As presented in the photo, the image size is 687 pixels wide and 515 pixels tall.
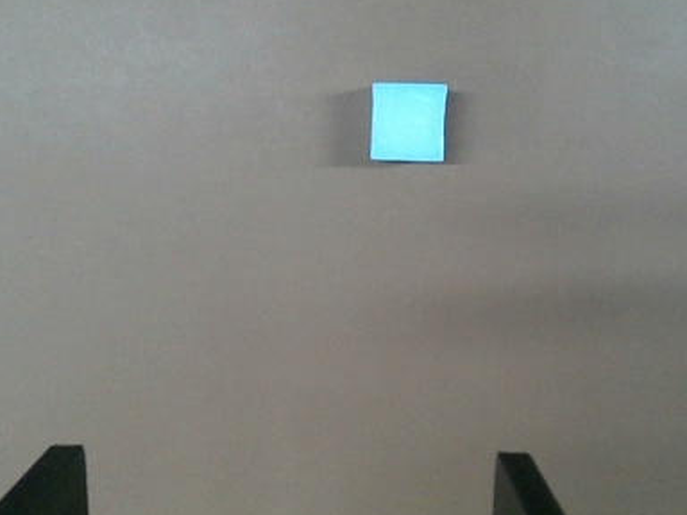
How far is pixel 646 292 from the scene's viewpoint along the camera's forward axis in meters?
0.638

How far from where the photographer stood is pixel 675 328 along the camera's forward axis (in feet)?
2.110

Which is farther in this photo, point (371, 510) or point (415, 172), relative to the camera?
point (371, 510)

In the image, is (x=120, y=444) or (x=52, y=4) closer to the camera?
(x=52, y=4)

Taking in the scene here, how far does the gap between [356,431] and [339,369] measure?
0.064 m

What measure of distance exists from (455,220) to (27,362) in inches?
16.68

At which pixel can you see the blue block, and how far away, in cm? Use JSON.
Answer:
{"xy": [408, 124], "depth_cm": 55.8}

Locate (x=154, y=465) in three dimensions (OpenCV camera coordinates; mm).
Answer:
(-183, 201, 676)

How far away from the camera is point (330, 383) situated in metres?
0.658

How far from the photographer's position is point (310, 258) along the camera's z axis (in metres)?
0.636

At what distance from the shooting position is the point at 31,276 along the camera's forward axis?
2.104ft

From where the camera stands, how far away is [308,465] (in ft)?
2.209

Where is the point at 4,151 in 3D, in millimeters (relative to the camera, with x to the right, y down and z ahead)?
(-308, -97, 620)

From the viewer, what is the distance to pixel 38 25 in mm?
599

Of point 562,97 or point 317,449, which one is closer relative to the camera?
point 562,97

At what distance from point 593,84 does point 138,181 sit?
41.4 cm

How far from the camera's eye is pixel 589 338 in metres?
0.646

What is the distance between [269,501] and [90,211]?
0.325 m
